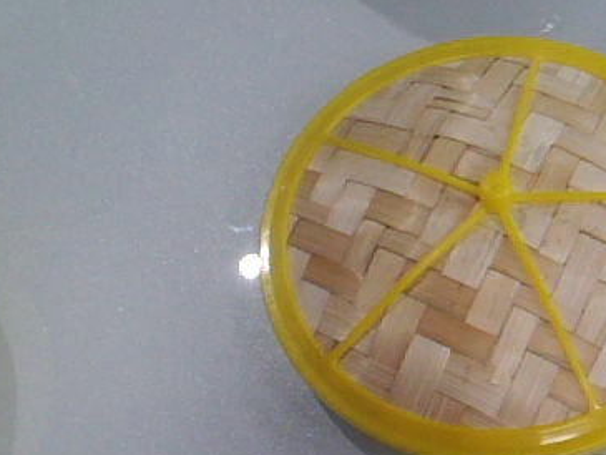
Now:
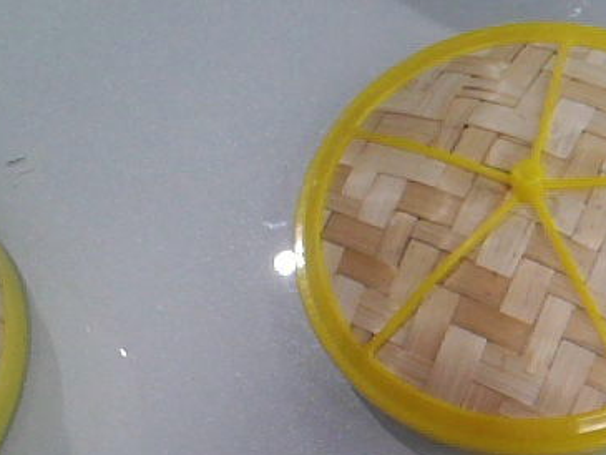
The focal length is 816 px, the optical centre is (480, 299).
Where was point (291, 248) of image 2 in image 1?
[256, 252]
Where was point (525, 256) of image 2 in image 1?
[491, 268]
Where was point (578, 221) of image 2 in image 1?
[545, 235]
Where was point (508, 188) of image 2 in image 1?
[477, 200]
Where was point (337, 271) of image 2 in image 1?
[303, 277]
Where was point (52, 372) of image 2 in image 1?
[6, 373]
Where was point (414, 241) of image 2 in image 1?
[381, 249]
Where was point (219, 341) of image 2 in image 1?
[181, 344]
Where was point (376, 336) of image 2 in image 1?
[340, 343]
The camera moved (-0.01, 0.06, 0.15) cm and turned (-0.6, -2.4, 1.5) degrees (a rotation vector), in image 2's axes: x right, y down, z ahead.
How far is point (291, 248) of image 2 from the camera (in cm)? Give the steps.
In image 1: (256, 252)
Lens distortion: small
Without the rotation = (256, 252) rotated by (0.6, 2.4, -1.5) degrees = (291, 249)
Shift in y = 249 − 248 = 1 px, too small to triangulate
Depth ≈ 40.4 cm
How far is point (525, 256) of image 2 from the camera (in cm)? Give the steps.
In image 1: (491, 268)
Lens distortion: small
Without the rotation = (491, 268) rotated by (0.6, 2.4, -1.5) degrees = (524, 259)
Shift in y = 259 − 256 = 3 px, too small to triangulate
Depth ≈ 35.0 cm
